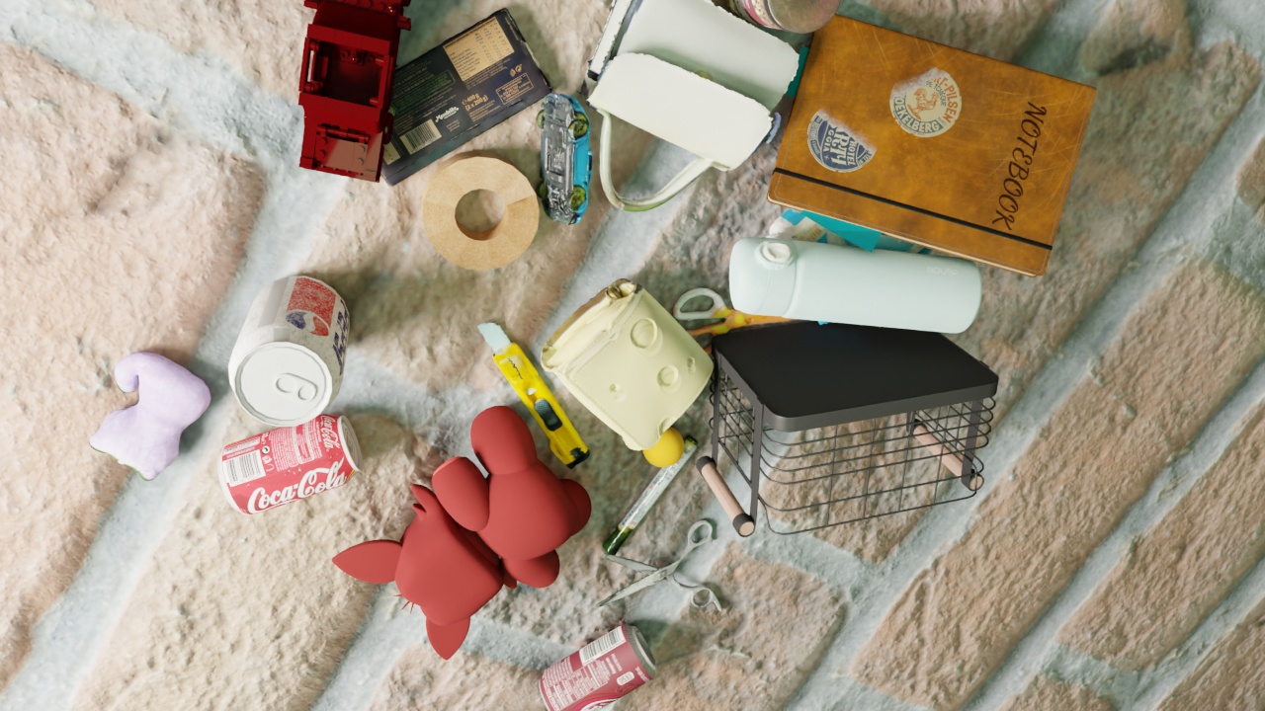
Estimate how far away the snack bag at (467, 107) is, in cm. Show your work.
Edge pixels: (382, 175), (547, 78)
Physical span across the line of sight ≈ 14.9 cm
Span in pixels = sqrt((547 - 382)^2 + (175 - 78)^2) = 191 px
Focal length ≈ 910 px
Depth = focal length * physical span / span in pixels = 910 * 14.9 / 191 = 71.0 cm
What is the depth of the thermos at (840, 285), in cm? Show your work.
Edge pixels: (729, 271), (982, 296)
Physical span across the line of sight ≈ 21.3 cm
Span in pixels = sqrt((982 - 729)^2 + (296 - 271)^2) = 254 px
Depth = focal length * physical span / span in pixels = 910 * 21.3 / 254 = 76.3 cm
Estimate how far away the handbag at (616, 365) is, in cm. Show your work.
Edge pixels: (577, 309), (686, 412)
Physical span across the line of sight ≈ 13.2 cm
Span in pixels = sqrt((686 - 577)^2 + (412 - 309)^2) = 150 px
Depth = focal length * physical span / span in pixels = 910 * 13.2 / 150 = 80.1 cm
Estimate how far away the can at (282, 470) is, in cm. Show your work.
Edge pixels: (221, 484), (358, 442)
Physical span across the line of sight ≈ 12.2 cm
Span in pixels = sqrt((358 - 221)^2 + (484 - 442)^2) = 143 px
Depth = focal length * physical span / span in pixels = 910 * 12.2 / 143 = 77.6 cm
